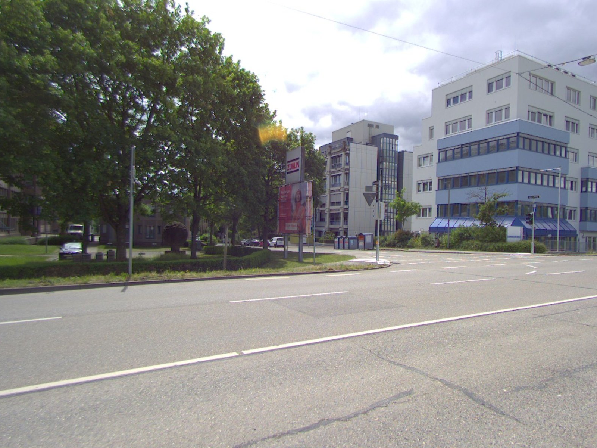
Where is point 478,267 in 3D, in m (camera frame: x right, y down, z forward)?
(7.25, 1.69, 14.69)

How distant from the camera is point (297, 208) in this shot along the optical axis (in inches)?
878

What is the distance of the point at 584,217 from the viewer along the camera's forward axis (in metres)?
47.8

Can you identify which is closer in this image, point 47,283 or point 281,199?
point 47,283

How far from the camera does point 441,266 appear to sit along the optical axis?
15141 mm

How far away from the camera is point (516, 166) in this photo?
1612 inches

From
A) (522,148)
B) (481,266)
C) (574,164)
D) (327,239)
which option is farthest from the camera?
(327,239)

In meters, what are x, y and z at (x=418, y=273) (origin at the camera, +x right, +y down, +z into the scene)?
(4.14, 1.63, 12.63)

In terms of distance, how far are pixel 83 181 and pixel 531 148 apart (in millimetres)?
45159

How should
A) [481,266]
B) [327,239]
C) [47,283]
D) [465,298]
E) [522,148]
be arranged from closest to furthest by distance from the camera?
1. [465,298]
2. [47,283]
3. [481,266]
4. [522,148]
5. [327,239]

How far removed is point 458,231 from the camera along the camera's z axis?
119 feet

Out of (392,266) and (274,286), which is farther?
(392,266)

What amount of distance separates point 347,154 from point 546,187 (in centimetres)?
3257

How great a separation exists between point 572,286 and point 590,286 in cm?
38

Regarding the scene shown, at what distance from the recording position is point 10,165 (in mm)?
13146

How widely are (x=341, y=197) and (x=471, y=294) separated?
60.1 metres

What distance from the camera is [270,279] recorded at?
443 inches

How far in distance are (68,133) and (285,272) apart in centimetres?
1138

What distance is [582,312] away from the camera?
21.7ft

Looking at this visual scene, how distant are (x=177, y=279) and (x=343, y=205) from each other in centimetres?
5830

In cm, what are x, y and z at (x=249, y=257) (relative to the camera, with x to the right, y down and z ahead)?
(-245, 162, 1853)

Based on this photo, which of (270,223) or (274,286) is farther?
(270,223)

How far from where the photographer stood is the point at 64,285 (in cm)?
912
